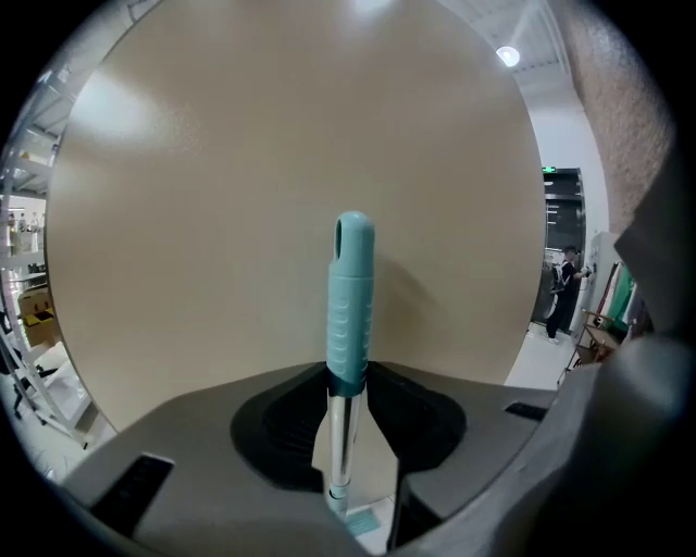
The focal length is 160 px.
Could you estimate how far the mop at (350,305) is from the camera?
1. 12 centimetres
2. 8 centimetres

2.

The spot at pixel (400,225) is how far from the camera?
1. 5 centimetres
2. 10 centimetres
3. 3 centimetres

2.

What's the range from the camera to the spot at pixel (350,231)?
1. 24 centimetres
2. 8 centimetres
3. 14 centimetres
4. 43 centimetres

2.

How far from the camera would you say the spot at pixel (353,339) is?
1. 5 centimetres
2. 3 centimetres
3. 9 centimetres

3.

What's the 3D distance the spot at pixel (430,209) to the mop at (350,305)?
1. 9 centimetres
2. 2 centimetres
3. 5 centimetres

1.

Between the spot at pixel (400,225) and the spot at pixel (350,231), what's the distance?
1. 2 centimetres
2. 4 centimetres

2.

